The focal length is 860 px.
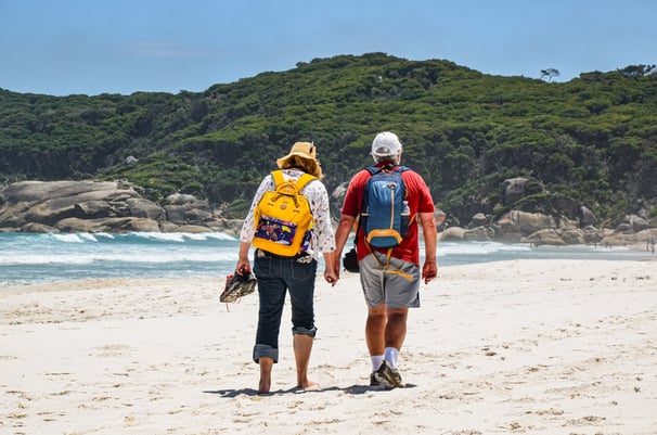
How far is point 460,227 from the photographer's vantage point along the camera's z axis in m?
71.6

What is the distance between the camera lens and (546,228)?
64.7 metres

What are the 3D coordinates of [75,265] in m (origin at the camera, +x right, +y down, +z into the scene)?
(-7.24, 1.36, 24.73)

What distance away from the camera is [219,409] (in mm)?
4770

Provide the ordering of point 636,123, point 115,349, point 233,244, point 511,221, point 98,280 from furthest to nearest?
point 636,123
point 511,221
point 233,244
point 98,280
point 115,349

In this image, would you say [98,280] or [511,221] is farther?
[511,221]

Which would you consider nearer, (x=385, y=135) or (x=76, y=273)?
(x=385, y=135)

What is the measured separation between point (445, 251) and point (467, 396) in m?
35.7

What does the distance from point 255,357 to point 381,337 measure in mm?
804

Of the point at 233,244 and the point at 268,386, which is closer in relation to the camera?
the point at 268,386

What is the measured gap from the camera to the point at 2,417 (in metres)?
4.64

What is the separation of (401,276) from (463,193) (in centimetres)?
6996

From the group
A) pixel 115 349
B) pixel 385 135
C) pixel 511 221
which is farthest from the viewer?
pixel 511 221

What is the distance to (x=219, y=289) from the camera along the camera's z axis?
14.9 m

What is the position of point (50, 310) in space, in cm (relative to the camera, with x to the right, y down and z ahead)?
(-391, 131, 1216)

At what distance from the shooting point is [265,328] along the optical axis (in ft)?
17.7

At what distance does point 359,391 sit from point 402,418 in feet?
2.95

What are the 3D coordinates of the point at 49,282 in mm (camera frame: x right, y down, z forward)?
(-5773, 1345, 17875)

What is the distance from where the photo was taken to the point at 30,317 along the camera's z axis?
1132 cm

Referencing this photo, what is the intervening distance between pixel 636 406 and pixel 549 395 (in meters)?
0.56

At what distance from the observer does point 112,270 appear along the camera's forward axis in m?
23.0

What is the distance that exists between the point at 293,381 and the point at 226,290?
831 mm

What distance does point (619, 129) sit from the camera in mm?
76938
